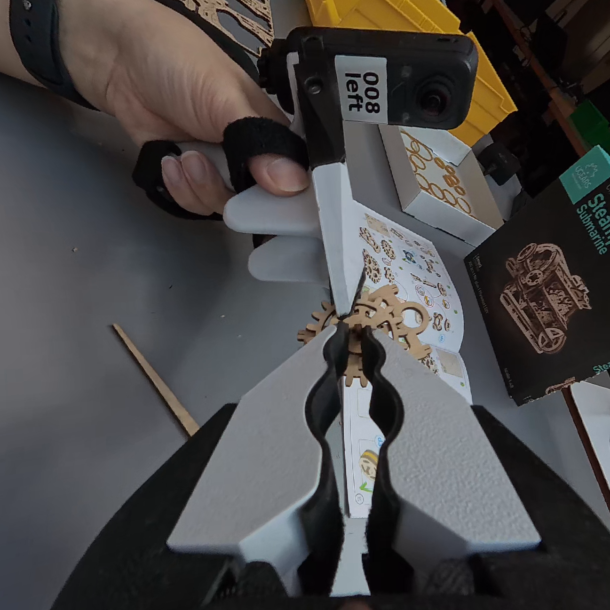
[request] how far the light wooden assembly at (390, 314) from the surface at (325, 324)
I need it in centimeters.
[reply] Looks like 2.8 cm.
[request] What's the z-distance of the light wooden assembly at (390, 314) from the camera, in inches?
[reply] Around 6.3 in.
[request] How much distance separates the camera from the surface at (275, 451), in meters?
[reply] Roughly 0.080 m from the viewpoint.
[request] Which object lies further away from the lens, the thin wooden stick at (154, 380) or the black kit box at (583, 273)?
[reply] It would be the black kit box.
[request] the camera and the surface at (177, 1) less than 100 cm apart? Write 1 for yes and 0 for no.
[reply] 1
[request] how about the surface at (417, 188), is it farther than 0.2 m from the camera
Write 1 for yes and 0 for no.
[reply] 1
